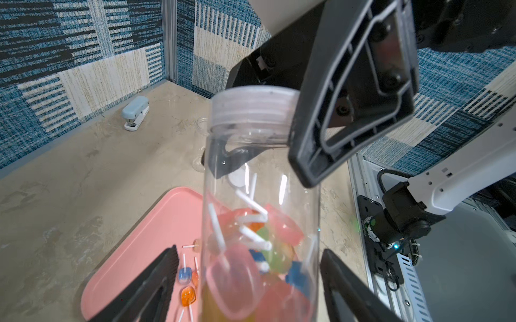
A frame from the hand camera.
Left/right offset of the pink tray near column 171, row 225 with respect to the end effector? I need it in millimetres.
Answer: 144 millimetres left.
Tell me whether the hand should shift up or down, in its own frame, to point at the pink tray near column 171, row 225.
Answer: Down.
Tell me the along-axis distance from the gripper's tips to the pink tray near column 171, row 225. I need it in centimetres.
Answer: 18 centimetres.
